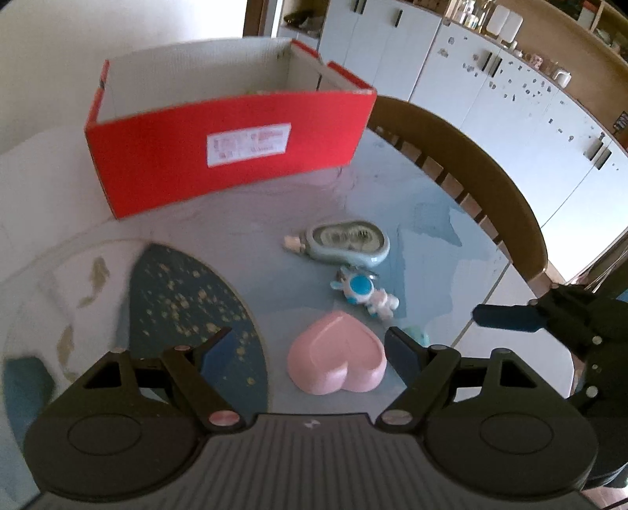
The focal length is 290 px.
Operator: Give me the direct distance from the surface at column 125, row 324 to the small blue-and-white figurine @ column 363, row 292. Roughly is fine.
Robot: 19 cm
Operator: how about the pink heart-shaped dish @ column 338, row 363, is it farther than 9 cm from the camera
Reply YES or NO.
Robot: YES
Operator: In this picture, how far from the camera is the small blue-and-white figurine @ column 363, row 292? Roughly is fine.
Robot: 23 cm
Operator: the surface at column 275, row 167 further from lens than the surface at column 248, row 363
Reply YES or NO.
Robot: YES
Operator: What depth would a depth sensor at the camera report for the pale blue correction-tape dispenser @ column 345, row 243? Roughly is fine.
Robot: 27 cm
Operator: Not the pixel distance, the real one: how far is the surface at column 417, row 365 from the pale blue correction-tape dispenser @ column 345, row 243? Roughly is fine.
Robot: 17 cm
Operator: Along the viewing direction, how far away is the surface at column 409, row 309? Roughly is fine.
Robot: 25 cm
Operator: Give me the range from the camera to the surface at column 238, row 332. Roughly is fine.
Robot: 21 cm
